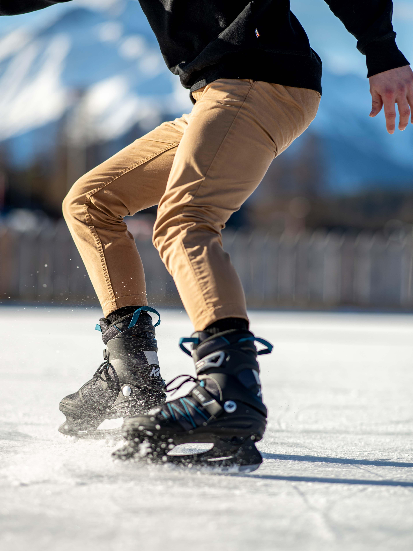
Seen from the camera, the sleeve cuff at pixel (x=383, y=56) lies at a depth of 1.87 metres.
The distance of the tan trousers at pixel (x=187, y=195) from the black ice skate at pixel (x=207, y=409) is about 0.44 metres.
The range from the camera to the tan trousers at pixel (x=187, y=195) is 1.80 metres.
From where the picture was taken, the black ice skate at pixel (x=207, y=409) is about 1.71 metres away.
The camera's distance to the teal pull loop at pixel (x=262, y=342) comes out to 1.78 metres.
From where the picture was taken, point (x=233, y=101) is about 1.83 metres away.
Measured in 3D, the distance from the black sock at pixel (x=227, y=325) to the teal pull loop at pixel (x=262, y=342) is 0.09 metres.
